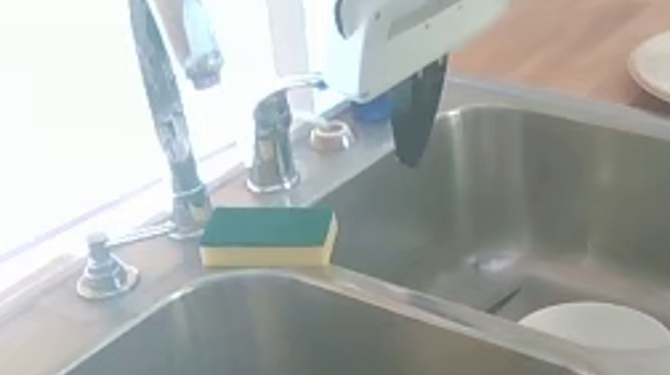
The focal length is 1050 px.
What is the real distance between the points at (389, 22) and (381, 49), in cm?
1.9
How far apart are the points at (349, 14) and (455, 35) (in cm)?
12.6
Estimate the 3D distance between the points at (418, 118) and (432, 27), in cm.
8.0
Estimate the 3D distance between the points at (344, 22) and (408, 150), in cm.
16.8
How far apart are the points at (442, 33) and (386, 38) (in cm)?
7.0
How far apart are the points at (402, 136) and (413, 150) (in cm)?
1.4
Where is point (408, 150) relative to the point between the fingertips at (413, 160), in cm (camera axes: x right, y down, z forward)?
-0.4, -0.7, -1.6
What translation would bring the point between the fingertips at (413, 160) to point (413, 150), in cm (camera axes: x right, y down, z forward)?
0.1, -0.6, -2.0
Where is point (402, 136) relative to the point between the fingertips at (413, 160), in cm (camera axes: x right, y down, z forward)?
-0.8, -1.6, -2.3
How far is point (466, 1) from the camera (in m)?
0.79
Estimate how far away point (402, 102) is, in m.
0.81
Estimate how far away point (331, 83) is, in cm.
73.0
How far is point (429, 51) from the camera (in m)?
0.78
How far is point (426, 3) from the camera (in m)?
0.75
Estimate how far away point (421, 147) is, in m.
0.84
